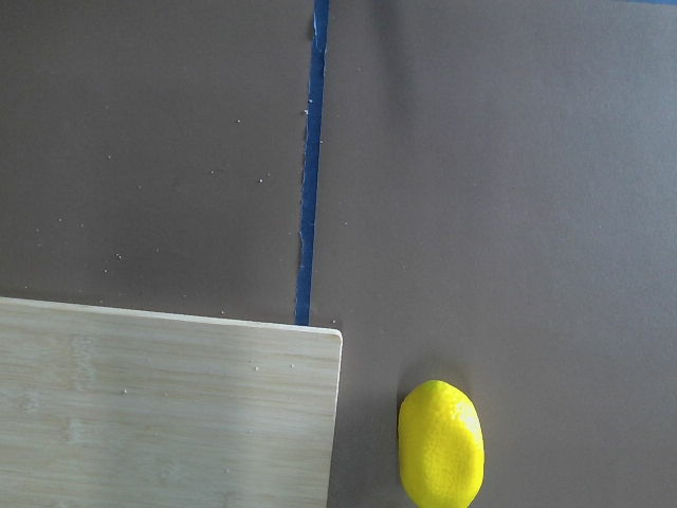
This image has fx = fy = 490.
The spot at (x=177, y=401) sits 13.1in from the camera.
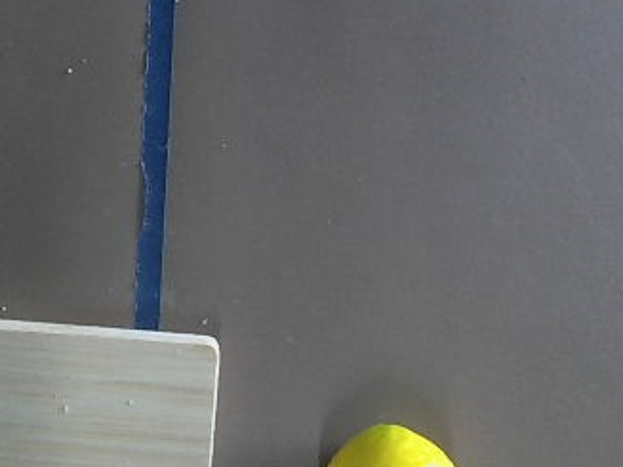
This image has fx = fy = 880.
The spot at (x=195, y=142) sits 13.3in from the camera.
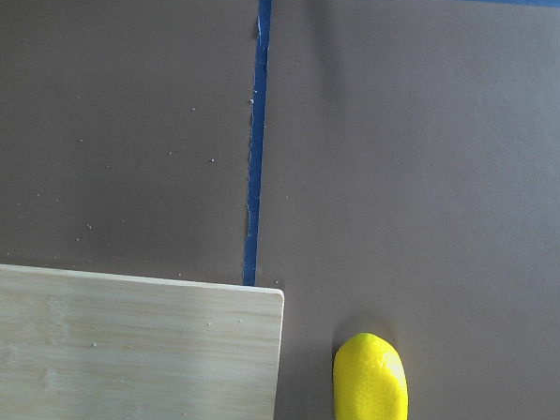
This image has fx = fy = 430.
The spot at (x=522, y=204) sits 13.7in from the camera.
